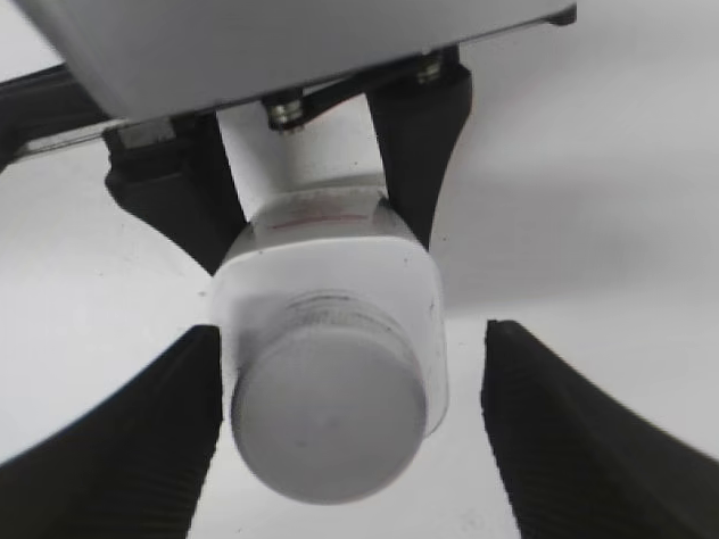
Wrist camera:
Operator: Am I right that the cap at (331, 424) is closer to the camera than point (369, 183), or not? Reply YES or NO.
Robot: YES
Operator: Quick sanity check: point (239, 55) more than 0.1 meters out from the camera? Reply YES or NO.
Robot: NO
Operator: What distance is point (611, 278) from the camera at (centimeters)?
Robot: 23.1 centimeters or so.
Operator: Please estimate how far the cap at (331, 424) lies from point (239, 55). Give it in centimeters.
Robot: Roughly 7.2 centimeters in a straight line.
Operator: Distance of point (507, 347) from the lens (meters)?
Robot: I'd say 0.105 meters.
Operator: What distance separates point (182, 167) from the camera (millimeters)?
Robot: Roughly 137 millimeters.
